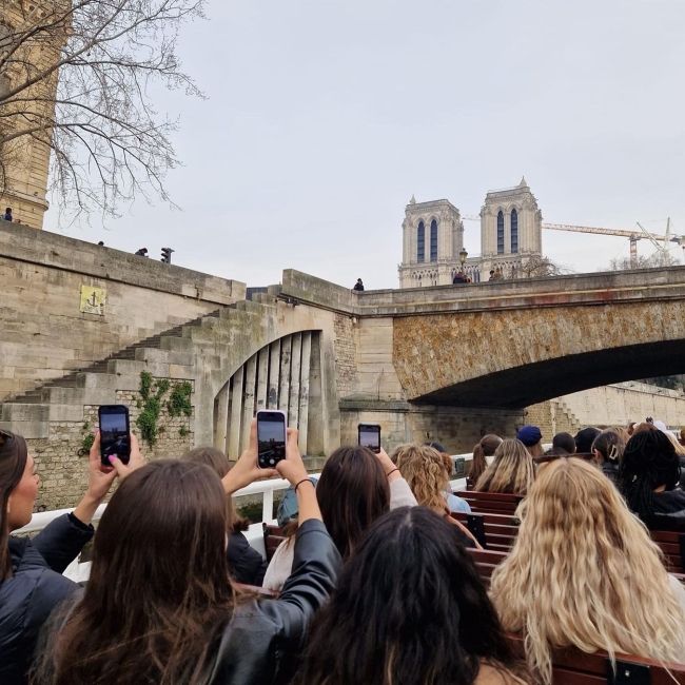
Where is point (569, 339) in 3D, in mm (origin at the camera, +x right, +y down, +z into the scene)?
(5985, -69, 15891)

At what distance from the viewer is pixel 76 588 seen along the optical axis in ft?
5.78

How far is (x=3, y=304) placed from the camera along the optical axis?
10969mm

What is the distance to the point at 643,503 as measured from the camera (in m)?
3.71

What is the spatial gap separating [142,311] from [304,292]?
179 inches

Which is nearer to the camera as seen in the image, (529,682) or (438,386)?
(529,682)

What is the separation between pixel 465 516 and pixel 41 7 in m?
11.8

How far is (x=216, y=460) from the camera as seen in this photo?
3.20m

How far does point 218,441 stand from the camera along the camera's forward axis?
14.0 metres

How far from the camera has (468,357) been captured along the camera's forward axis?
17.2 meters

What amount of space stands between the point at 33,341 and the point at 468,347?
11106 mm

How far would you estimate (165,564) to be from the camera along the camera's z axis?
1460 millimetres

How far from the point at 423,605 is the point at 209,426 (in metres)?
12.1

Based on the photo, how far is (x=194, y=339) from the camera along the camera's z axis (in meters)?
12.7

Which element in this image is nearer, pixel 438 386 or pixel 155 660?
pixel 155 660

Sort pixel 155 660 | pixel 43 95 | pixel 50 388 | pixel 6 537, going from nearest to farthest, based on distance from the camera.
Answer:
pixel 155 660
pixel 6 537
pixel 50 388
pixel 43 95

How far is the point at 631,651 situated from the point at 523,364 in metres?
15.2

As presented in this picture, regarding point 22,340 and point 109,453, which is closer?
point 109,453

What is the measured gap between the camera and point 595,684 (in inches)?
69.6

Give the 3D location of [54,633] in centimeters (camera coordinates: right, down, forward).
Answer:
(-75, 76, 157)

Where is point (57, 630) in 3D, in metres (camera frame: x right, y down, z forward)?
(-0.75, 0.75, 1.58)

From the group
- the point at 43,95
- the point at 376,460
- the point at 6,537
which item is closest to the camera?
the point at 6,537

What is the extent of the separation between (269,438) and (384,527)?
0.88 metres
